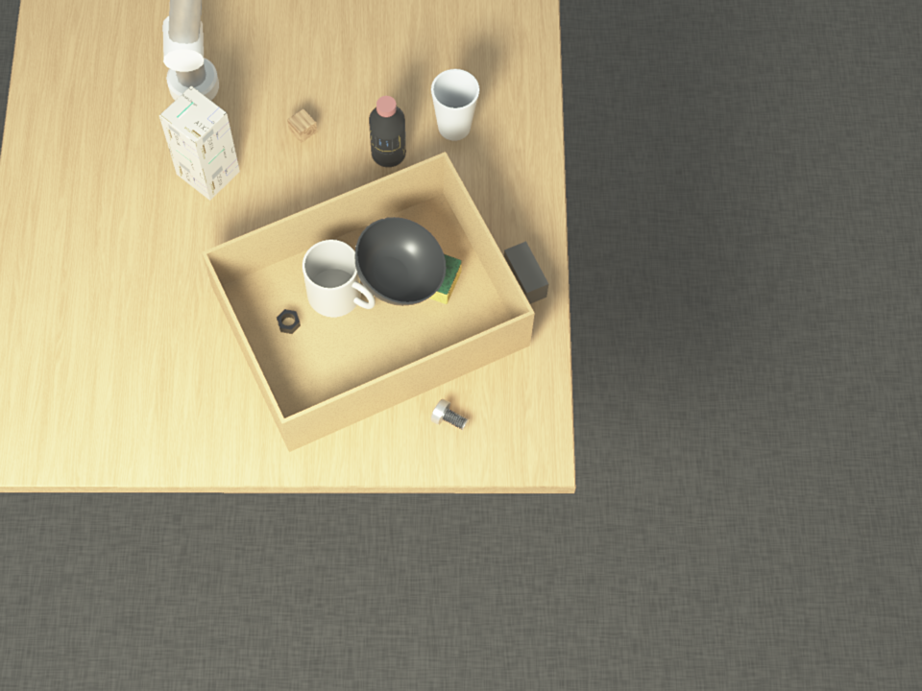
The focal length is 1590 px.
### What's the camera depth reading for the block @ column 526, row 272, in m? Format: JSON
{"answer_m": 2.42}

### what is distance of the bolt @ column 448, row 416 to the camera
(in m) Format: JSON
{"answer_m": 2.35}

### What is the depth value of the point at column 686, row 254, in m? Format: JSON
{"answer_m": 3.52}

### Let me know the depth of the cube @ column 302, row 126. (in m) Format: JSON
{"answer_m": 2.53}

